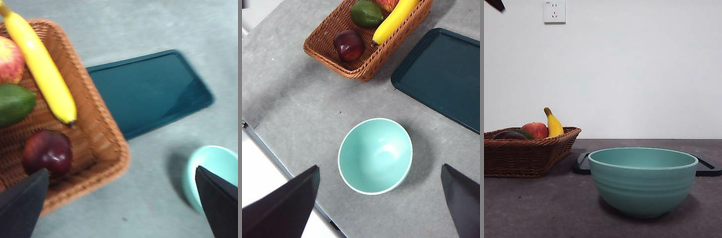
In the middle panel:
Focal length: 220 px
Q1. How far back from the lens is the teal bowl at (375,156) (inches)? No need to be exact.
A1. about 15 in

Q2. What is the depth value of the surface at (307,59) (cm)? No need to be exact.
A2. about 58 cm

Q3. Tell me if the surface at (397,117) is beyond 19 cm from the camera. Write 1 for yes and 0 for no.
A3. 1

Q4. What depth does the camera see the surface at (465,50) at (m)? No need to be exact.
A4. about 0.42 m

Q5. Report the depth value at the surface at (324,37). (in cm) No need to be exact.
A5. about 53 cm

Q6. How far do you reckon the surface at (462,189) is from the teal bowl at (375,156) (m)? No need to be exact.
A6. about 0.30 m

